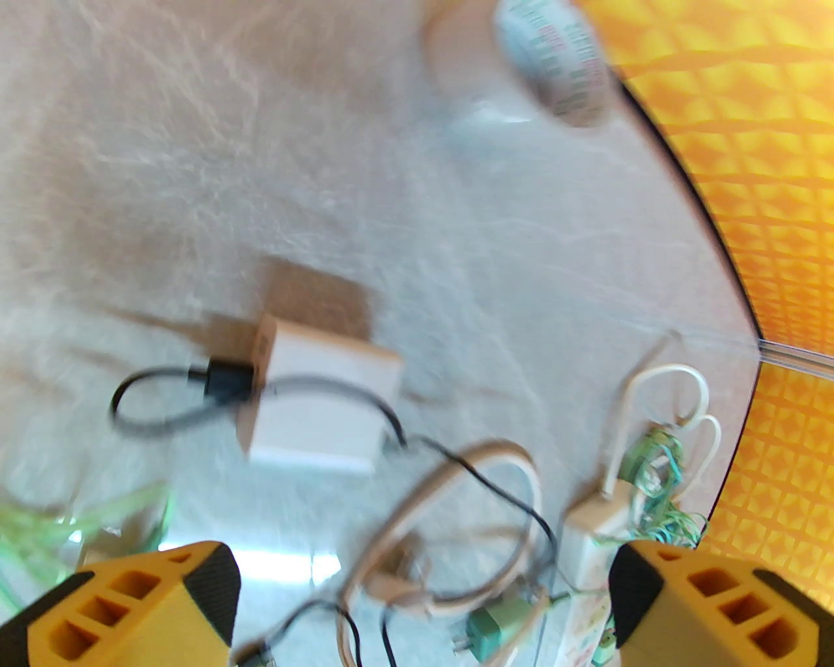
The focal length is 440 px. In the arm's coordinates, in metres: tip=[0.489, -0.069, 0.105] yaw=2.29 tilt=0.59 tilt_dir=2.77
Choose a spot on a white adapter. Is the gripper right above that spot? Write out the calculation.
White adapter: at (316, 429)
Spot straight below the gripper: (290, 443)
Offset right in the image ≈ 0.010 m
Offset up in the image ≈ 0.003 m
Image right, in the arm's axes = (cos(yaw), sin(yaw)) = (cos(2.29), sin(2.29)) = (-0.659, 0.752)
Image up, in the arm's axes = (-sin(yaw), cos(yaw)) = (-0.752, -0.659)
Move = offset right × image right + offset up × image up = 0.010 × (-0.659, 0.752) + 0.003 × (-0.752, -0.659) = (-0.009, 0.006) m
Goal = tip + move = (0.489, -0.069) + (-0.009, 0.006) = (0.480, -0.063) m
Length of the move = √((-0.009)² + 0.006²) = 0.011 m
Lined up (within 0.02 m)? 0.011 < 0.02, so yes
